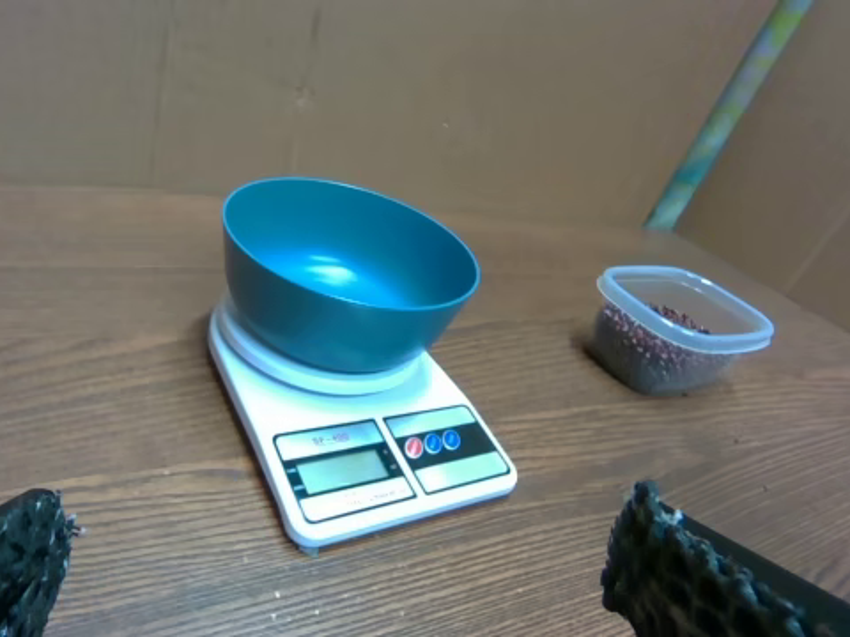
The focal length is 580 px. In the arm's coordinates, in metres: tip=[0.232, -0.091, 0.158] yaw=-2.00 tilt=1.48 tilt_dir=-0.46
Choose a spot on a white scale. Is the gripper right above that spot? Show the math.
White scale: pixel (379, 453)
Where the gripper would land: below the image
Offset right in the image ≈ 0.060 m
Offset up in the image ≈ 0.178 m
Image right, in the arm's axes = (cos(yaw), sin(yaw)) = (cos(-2.00), sin(-2.00)) = (-0.416, -0.909)
Image up, in the arm's axes = (-sin(yaw), cos(yaw)) = (0.909, -0.416)
Move = offset right · image right + offset up · image up = 0.060 · (-0.416, -0.909) + 0.178 · (0.909, -0.416) = (0.137, -0.129) m
Goal = tip + move = (0.232, -0.091) + (0.137, -0.129) = (0.369, -0.220) m
Distance to move = √(0.137² + (-0.129)²) = 0.188 m
Lined up (within 0.02 m)? 0.188 ≥ 0.02, so no
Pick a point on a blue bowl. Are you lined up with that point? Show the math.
Blue bowl: pixel (353, 275)
Where the gripper would land: below the image
Offset right in the image ≈ 0.038 m
Offset up in the image ≈ 0.336 m
Image right, in the arm's axes = (cos(yaw), sin(yaw)) = (cos(-2.00), sin(-2.00)) = (-0.416, -0.909)
Image up, in the arm's axes = (-sin(yaw), cos(yaw)) = (0.909, -0.416)
Move = offset right · image right + offset up · image up = 0.038 · (-0.416, -0.909) + 0.336 · (0.909, -0.416) = (0.290, -0.174) m
Goal = tip + move = (0.232, -0.091) + (0.290, -0.174) = (0.522, -0.265) m
Distance to move = √(0.290² + (-0.174)²) = 0.338 m
Lined up (within 0.02 m)? 0.338 ≥ 0.02, so no
